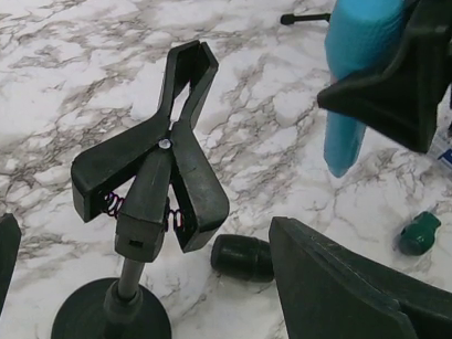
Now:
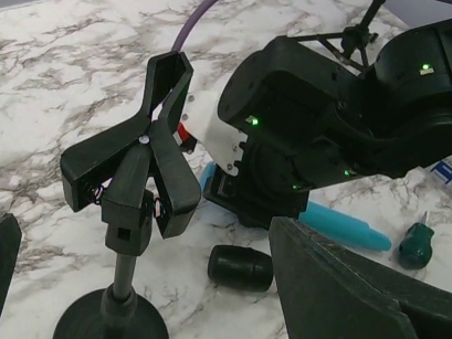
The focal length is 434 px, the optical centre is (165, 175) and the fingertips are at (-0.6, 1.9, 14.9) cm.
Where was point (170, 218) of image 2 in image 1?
[194, 233]
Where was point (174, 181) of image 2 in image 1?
[199, 193]
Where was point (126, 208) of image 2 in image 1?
[145, 223]
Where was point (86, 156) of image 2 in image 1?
[101, 163]
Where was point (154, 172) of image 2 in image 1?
[174, 180]
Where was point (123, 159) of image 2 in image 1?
[141, 166]
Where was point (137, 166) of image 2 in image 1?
[157, 175]
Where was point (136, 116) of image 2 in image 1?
[155, 116]
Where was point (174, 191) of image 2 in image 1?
[199, 205]
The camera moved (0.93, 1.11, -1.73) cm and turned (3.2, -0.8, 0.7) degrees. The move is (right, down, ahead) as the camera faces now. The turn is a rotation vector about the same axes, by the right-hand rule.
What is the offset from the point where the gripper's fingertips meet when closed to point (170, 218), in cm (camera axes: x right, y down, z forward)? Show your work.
Same point in image 1: (194, 233)
Lens distortion: small
With the camera's turn undone = (194, 233) rotated by (-3.2, 0.8, -0.7) degrees = (201, 258)
Parallax in y = 258 - 218 = 40 px
Pixels from centre = 258 - 175 = 83 px
Depth = (focal length * move down - pixels from centre * move ahead) / parallax = (434 * 1.11 - 83 * (-1.73)) / 40 = (481.74 - (-143.59)) / 40 = 625.33 / 40 = 15.6 cm
Right of the camera = (x - centre x) * depth / focal length = (170 - 165) * 15.6 / 434 = 0.2 cm
Down from the camera = (y - centre y) * depth / focal length = (218 - 175) * 15.6 / 434 = 1.5 cm
Offset = (right, down, depth) - fingertips = (0.2, 1.5, 15.6) - (-0.6, 1.9, 14.9) = (0.8, -0.4, 0.7) cm
If I closed now, would that point be between the fingertips? maybe
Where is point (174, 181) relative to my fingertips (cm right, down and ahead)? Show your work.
Same point in image 1: (199, 193)
Lens distortion: small
With the camera's turn undone = (199, 193) rotated by (-3.2, 0.8, -0.7) degrees = (206, 217)
Parallax in y = 217 - 181 = 36 px
Pixels from centre = 217 - 175 = 42 px
Depth = (focal length * move down - pixels from centre * move ahead) / parallax = (434 * 1.11 - 42 * (-1.73)) / 36 = (481.74 - (-72.66)) / 36 = 554.4 / 36 = 15.4 cm
Right of the camera = (x - centre x) * depth / focal length = (174 - 165) * 15.4 / 434 = 0.3 cm
Down from the camera = (y - centre y) * depth / focal length = (181 - 175) * 15.4 / 434 = 0.2 cm
Offset = (right, down, depth) - fingertips = (0.3, 0.2, 15.4) - (-0.6, 1.9, 14.9) = (0.9, -1.7, 0.5) cm
If I closed now, would that point be between the fingertips? no
